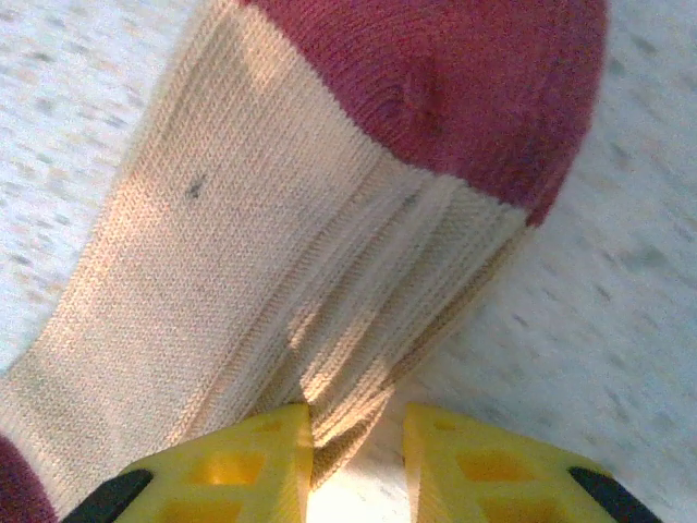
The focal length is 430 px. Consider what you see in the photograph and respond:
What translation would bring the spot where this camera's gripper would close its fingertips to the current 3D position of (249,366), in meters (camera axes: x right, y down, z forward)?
(-0.024, -0.012, 0.004)

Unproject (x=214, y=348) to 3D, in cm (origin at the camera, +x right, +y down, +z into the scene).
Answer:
(-3.2, 1.9, 9.9)

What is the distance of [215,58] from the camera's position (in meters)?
0.095

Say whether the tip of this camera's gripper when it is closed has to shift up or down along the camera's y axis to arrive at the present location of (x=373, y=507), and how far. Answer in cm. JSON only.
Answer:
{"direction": "down", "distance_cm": 2.1}

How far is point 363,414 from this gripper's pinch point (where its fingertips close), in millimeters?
3

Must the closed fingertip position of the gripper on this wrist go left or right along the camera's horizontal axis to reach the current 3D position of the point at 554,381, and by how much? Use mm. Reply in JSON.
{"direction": "right", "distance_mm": 42}

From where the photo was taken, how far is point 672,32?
81 mm

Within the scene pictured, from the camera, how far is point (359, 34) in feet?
0.286

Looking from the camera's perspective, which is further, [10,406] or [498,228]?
[10,406]

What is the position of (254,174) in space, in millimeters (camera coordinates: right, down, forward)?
(-21, -20, 95)

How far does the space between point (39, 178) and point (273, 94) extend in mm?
65

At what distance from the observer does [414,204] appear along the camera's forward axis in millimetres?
88

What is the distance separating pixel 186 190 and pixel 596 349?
0.313 feet

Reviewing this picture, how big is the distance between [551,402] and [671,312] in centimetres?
3.0

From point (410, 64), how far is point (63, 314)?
0.335 feet

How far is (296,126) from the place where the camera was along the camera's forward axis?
93mm

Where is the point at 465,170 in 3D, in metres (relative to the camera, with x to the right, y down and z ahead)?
(0.023, -0.019, 0.085)

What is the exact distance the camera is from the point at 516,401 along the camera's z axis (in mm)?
90

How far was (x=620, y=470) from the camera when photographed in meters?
0.088

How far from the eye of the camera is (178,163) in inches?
3.86

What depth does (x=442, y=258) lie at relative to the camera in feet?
0.285

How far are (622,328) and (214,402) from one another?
0.297 ft

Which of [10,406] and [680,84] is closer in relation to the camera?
[680,84]

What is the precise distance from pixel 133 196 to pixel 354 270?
0.056 m
